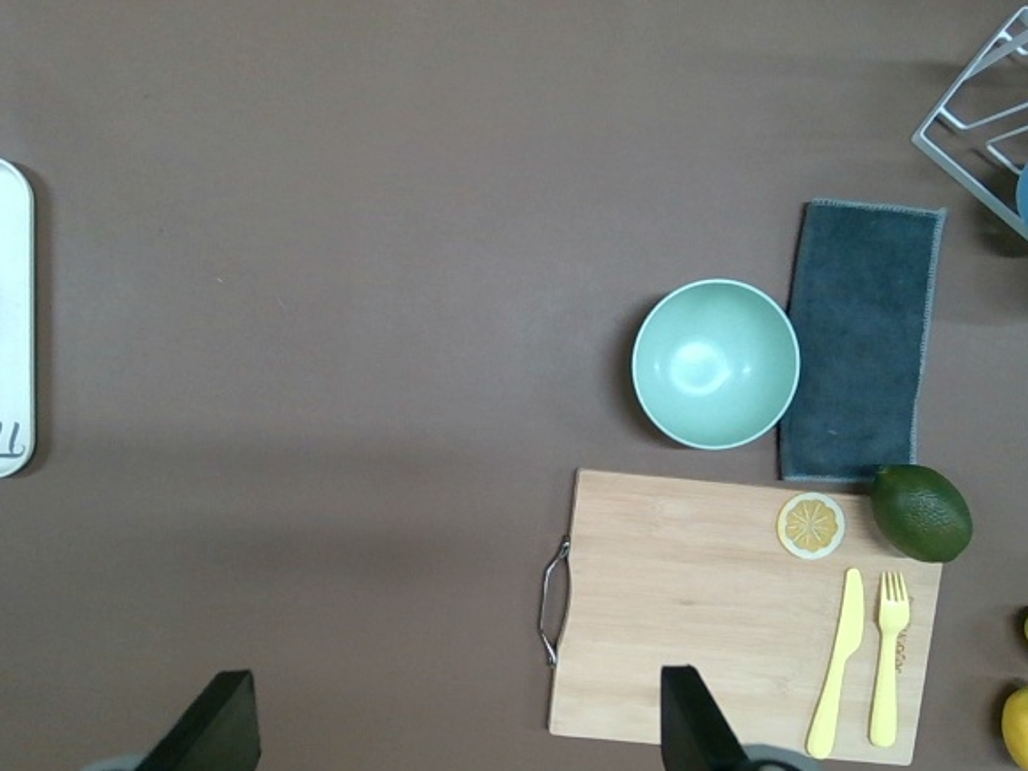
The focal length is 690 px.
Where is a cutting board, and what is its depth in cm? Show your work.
Location: (685, 576)
Edges: (570, 601), (930, 633)
Size in pixels = √((930 - 570)² + (633 - 601)²) = 361 px
Actual size ≈ 32.0 cm
Depth = focal length · actual size / size in pixels = 690 · 32.0 / 361 = 61.2 cm
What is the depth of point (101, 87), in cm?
55.7
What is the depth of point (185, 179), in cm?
56.4
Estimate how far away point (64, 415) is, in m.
0.579
